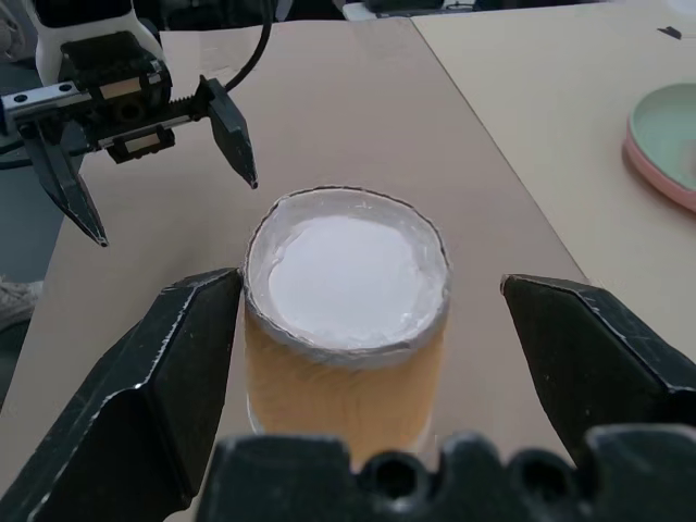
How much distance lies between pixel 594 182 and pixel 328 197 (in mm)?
329

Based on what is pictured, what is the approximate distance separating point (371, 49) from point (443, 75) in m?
0.097

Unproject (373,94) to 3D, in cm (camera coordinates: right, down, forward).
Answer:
(3.3, -17.9, 46.2)

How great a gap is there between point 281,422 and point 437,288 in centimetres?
5.4

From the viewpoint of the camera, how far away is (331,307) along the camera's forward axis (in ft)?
0.328

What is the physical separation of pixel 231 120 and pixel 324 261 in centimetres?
15.7

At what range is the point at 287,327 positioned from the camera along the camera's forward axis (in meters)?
0.096

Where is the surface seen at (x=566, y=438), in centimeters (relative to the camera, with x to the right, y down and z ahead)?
(4.0, 3.2, 7.6)

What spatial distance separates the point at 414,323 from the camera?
0.319 ft

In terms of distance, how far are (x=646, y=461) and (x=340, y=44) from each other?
55.1 centimetres

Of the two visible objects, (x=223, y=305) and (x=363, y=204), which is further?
(x=363, y=204)

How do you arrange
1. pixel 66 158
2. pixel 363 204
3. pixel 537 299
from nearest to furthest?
pixel 537 299, pixel 363 204, pixel 66 158

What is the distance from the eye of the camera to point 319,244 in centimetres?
11.5

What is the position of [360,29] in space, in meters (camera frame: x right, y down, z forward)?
(0.023, -0.291, 0.540)

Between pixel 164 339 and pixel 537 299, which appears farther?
pixel 537 299

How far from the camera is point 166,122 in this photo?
0.767 ft

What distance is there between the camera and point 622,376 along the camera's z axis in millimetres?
63

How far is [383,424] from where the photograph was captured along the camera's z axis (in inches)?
4.26

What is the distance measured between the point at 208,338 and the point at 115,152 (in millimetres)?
201

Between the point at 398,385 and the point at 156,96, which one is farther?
the point at 156,96

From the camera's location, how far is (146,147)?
23.9cm

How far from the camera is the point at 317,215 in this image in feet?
0.403

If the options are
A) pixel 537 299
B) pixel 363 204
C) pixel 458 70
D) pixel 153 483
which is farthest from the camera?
pixel 458 70
